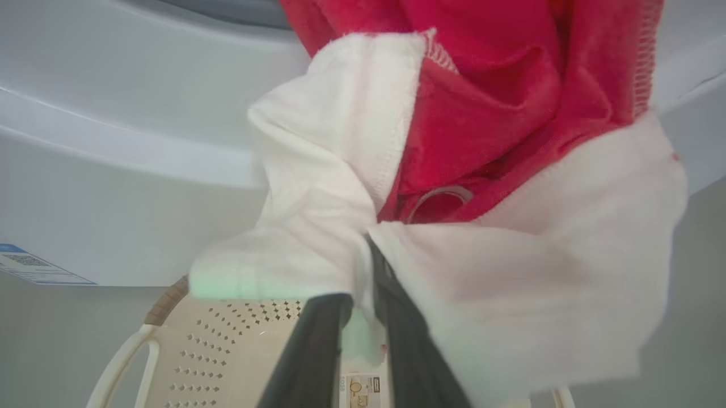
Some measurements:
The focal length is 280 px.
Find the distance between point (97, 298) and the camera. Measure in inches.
12 inches
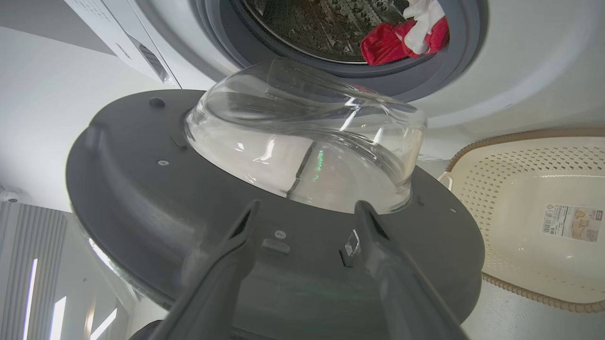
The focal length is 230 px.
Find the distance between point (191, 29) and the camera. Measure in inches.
12 inches
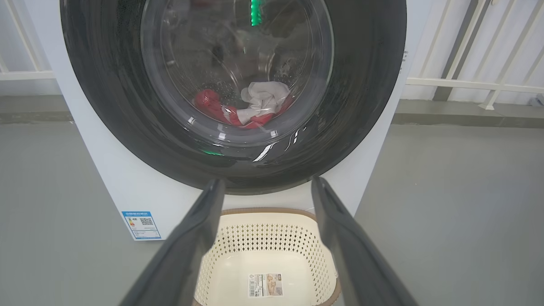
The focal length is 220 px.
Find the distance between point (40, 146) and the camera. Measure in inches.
37 inches
